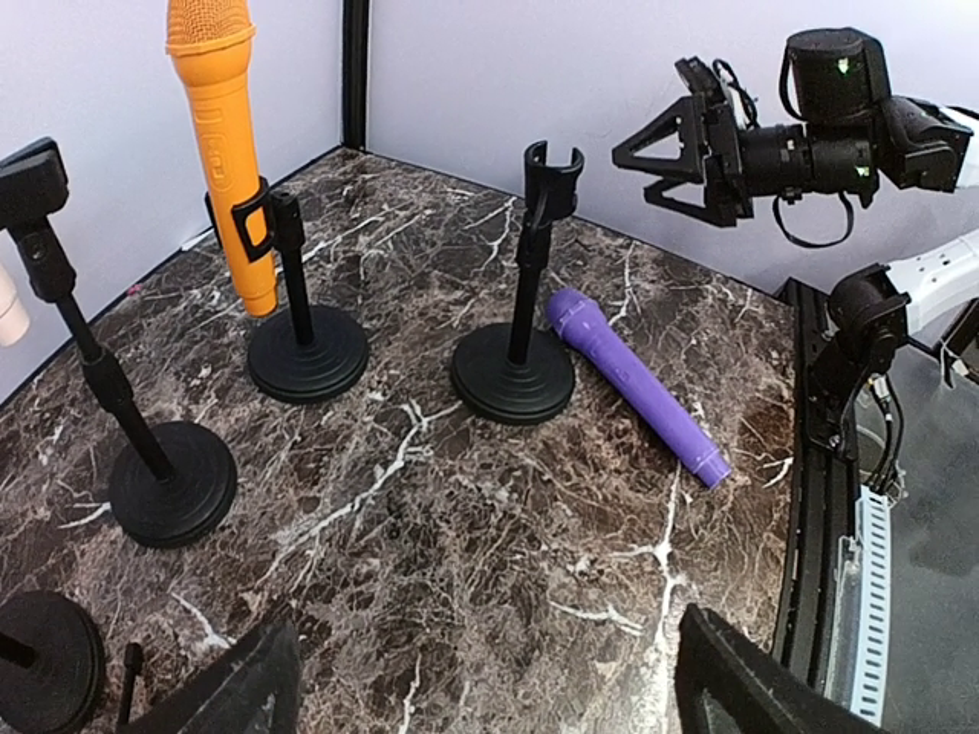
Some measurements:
The gripper is, relative to the purple microphone located at (578, 321) in this image, on the left.
As viewed by the camera, the stand located at (511, 367) sits, relative to the gripper fingers, on the right.
The orange mic located at (208, 31), compared to the purple microphone located at (578, 321), appears on the left side in the image.
toward the orange mic located at (208, 31), the camera-relative depth direction for the stand located at (511, 367): closer
The stand located at (511, 367) is the target; the vertical direction the orange mic located at (208, 31) needs to travel in the image is down.
the orange mic located at (208, 31) is the destination; in depth from the camera, the purple microphone located at (578, 321) goes closer
